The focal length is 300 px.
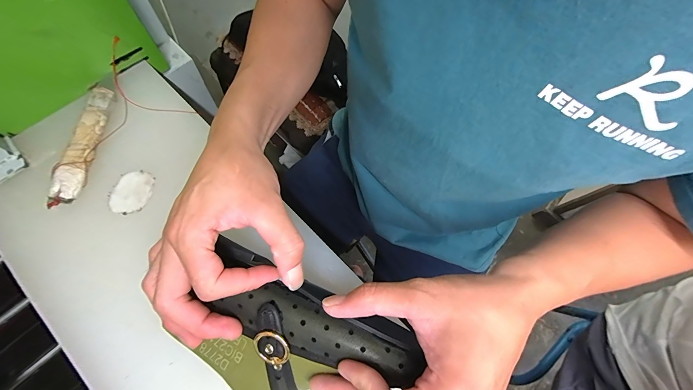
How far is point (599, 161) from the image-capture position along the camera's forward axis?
0.679ft

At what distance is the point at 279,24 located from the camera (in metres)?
0.301

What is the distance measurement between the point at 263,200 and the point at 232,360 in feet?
0.442

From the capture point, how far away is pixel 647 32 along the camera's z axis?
0.148 metres

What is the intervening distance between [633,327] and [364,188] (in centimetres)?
46.5

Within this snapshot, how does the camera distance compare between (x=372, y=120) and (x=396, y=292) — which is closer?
(x=396, y=292)

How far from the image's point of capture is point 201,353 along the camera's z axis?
247 millimetres

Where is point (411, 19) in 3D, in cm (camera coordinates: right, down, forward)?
(4.6, -12.5, 21.3)

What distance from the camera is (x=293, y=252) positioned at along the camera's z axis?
0.727 ft

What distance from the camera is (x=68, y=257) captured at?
0.981 feet

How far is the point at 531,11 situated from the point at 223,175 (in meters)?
0.220

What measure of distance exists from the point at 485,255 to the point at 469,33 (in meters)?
0.368

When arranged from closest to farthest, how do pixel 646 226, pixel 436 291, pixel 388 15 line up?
pixel 436 291 → pixel 388 15 → pixel 646 226

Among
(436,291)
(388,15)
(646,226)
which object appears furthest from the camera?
(646,226)

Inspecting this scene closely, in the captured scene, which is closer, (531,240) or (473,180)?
(473,180)

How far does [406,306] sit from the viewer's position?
0.656 feet

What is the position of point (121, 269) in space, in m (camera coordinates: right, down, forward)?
(-0.223, 0.074, 0.296)

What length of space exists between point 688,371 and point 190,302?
22.75 inches

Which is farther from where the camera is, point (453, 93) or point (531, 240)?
point (531, 240)

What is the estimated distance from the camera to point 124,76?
1.253 feet

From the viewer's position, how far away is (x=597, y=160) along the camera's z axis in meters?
0.207

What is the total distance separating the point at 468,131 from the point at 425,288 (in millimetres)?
126

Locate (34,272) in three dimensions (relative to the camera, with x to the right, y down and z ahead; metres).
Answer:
(-0.308, 0.077, 0.295)
